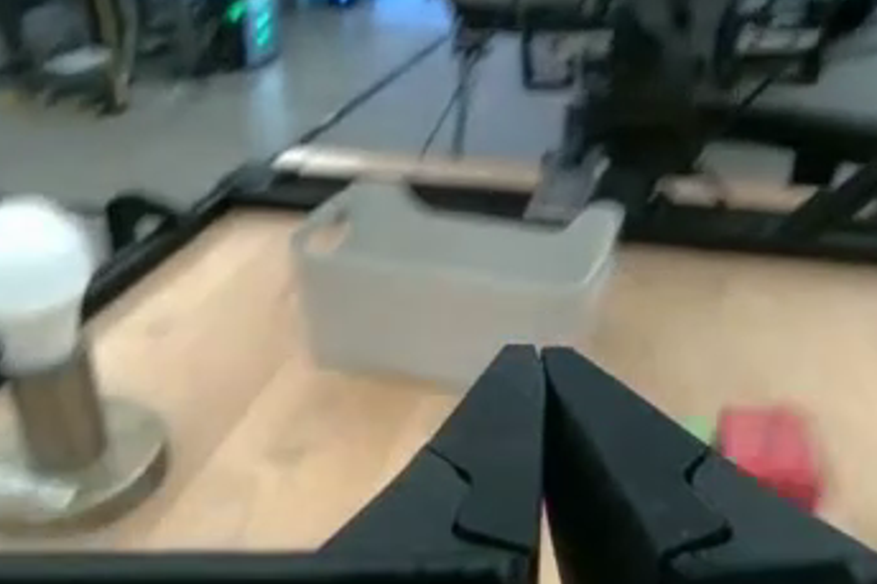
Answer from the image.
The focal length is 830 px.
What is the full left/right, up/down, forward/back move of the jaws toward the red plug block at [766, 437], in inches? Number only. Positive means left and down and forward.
(-5.8, 7.4, 10.4)

